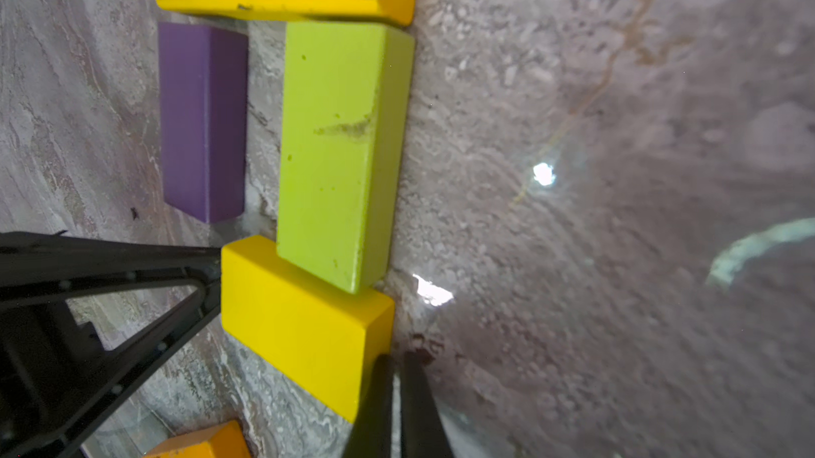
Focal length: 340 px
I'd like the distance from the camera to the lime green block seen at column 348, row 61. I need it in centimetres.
Roughly 7.6 cm.

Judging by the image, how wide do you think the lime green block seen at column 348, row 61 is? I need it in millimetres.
I'd estimate 32 mm.

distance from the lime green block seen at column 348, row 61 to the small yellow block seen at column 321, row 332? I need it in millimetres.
Straight line: 67 mm.

